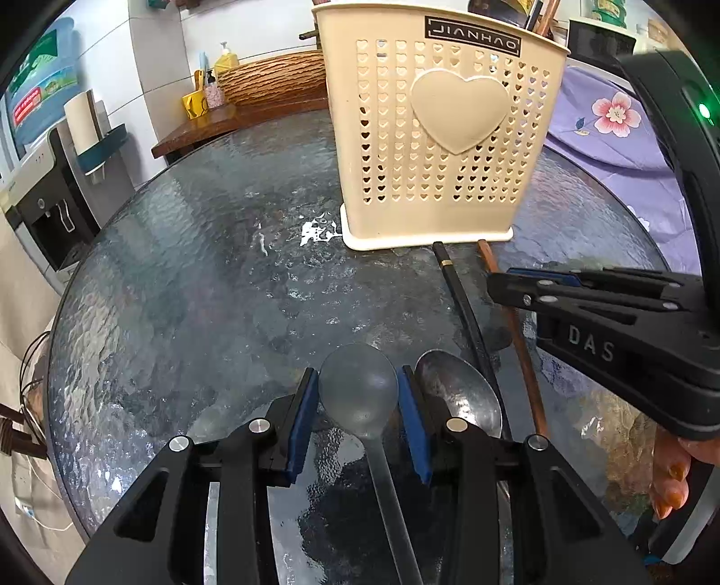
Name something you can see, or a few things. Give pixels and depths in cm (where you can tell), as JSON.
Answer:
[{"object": "purple floral cloth", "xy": [608, 126]}, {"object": "black chopstick", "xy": [463, 305], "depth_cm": 15.3}, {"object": "cream perforated utensil holder", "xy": [442, 134], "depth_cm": 12.2}, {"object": "brown chopstick", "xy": [517, 337], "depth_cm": 14.2}, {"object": "round textured glass table", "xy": [202, 292]}, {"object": "translucent grey spoon", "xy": [360, 396], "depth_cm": 11.3}]

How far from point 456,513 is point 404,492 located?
0.063 meters

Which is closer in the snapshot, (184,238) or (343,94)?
(343,94)

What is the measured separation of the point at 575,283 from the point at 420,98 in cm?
12.1

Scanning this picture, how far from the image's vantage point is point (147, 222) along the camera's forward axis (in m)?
0.252

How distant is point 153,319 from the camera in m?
0.163

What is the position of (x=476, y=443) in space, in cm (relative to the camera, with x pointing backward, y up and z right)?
(-6.7, -4.0, 3.4)

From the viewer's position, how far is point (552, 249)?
18.9cm

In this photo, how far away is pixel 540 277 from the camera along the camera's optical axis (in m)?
0.121

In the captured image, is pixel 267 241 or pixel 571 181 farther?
pixel 571 181

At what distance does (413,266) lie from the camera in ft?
0.587

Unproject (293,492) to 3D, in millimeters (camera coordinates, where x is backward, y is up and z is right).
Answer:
(-100, -86, -30)

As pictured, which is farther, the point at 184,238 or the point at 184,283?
the point at 184,238

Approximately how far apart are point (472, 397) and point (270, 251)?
166 mm

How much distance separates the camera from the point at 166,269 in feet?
0.640

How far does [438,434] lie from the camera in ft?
0.249

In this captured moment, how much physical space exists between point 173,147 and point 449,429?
890 millimetres

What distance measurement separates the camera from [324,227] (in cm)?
20.9
